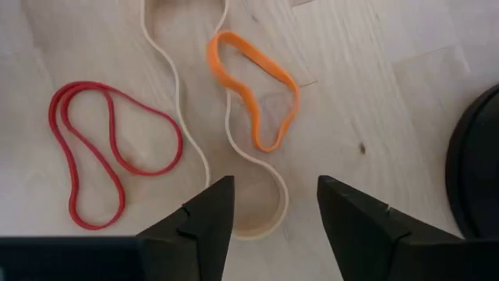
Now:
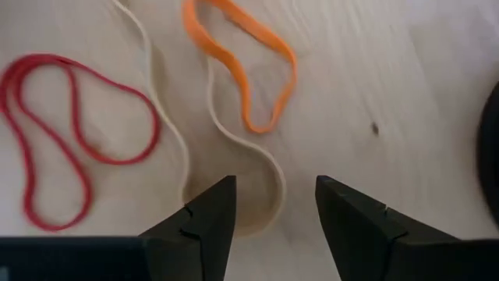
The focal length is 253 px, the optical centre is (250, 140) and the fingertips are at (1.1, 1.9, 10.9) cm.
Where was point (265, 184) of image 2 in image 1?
[270, 193]
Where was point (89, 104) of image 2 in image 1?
[124, 125]
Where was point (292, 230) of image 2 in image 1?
[293, 232]
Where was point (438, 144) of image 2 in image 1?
[414, 163]
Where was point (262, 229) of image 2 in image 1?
[267, 231]
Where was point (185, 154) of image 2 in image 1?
[205, 168]
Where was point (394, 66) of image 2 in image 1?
[379, 96]
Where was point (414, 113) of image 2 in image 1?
[395, 136]
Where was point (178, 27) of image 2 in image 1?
[200, 62]
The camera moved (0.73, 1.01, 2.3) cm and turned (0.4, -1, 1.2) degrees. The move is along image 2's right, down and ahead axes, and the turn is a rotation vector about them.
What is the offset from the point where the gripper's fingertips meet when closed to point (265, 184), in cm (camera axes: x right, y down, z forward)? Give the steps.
Same point in image 1: (270, 193)
Lens distortion: small
Corrected for the turn = (270, 193) rotated by (-0.4, 1, -1.2) degrees = (276, 194)
Parallax in x = 276 - 265 = 11 px
Pixels from centre = 276 - 250 = 26 px
Depth = (focal length * move right - pixels from centre * move ahead) / parallax = (253 * 0.73 - 26 * 2.3) / 11 = (184.69 - 59.8) / 11 = 124.89 / 11 = 11.4 cm
Right of the camera = (x - centre x) * depth / focal length = (265 - 250) * 11.4 / 253 = 0.7 cm
Down from the camera = (y - centre y) * depth / focal length = (184 - 140) * 11.4 / 253 = 2.0 cm
From the fingertips = (right, down, depth) - fingertips = (0.7, 2.0, 11.4) - (1.1, 1.9, 10.9) = (-0.4, 0.1, 0.5) cm
Between the fingers? yes
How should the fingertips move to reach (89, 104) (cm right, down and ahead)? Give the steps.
Same point in image 1: (124, 125)
Lens distortion: small
Corrected for the turn = (124, 125) rotated by (-0.4, 1, -1.2) degrees = (129, 129)
Parallax in x = 129 - 89 = 40 px
Pixels from centre = 129 - 250 = -121 px
Depth = (focal length * move right - pixels from centre * move ahead) / parallax = (253 * 0.73 - (-121) * 2.3) / 40 = (184.69 - (-278.3)) / 40 = 462.99 / 40 = 11.6 cm
Right of the camera = (x - centre x) * depth / focal length = (89 - 250) * 11.6 / 253 = -7.4 cm
Down from the camera = (y - centre y) * depth / focal length = (104 - 140) * 11.6 / 253 = -1.7 cm
From the fingertips = (right, down, depth) - fingertips = (-7.4, -1.7, 11.6) - (1.1, 1.9, 10.9) = (-8.5, -3.6, 0.7) cm
Between the fingers? no
